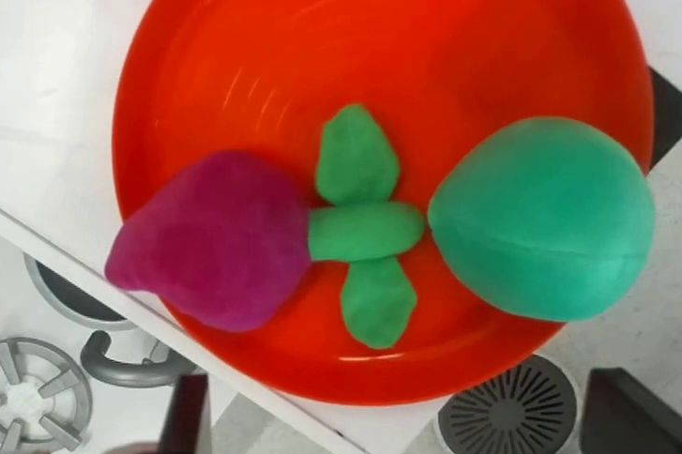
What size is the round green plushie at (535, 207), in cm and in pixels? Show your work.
Actual span ≈ 6.4 cm
Edge pixels: (475, 148), (622, 294)
Apparent span = √((622 - 475)² + (294 - 148)²) = 207 px
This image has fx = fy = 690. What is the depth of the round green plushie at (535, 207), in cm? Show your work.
Distance = focal length × actual span / apparent span = 690 × 6.4 / 207 = 21.3 cm
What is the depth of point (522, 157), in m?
0.207
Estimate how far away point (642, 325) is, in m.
1.103
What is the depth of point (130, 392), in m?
0.715
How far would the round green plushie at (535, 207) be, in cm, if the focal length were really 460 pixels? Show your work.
Distance = focal length × actual span / apparent span = 460 × 6.4 / 207 = 14.2 cm
